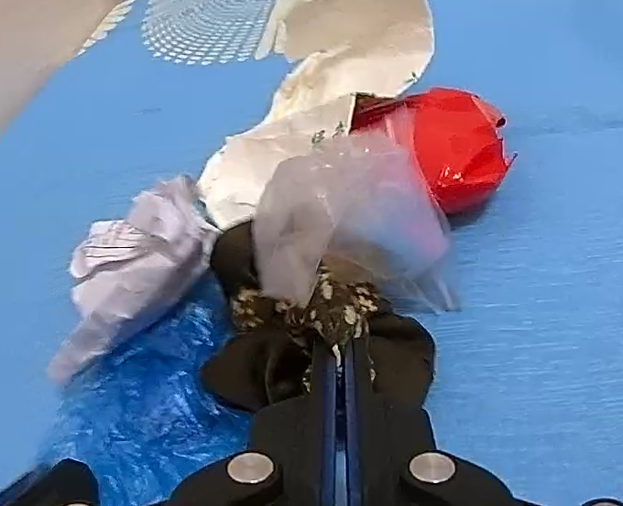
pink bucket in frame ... False
blue plastic bag position in the image ... (147, 401)
depth of the point at (99, 166) ... 0.315 metres
sensor-to-red wrapper distance ... 0.197 metres
the point at (415, 153) distance from viewpoint ... 0.197 metres
